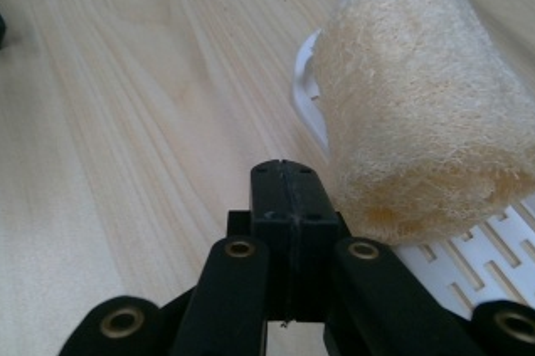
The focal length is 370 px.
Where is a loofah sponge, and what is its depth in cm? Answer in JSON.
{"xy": [448, 143], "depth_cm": 9.1}
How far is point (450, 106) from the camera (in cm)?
9.4
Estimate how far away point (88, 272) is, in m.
0.14
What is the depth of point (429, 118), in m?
0.09
